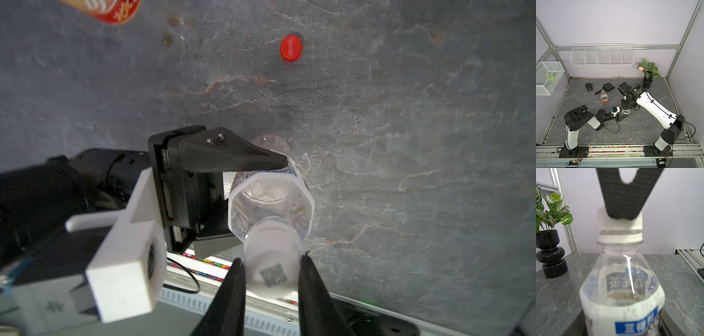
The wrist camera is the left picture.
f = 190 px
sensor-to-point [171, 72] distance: 0.285m
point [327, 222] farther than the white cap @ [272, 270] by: 0.227m
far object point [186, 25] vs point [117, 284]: point [186, 25]
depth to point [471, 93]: 0.257m
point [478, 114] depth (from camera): 0.262m
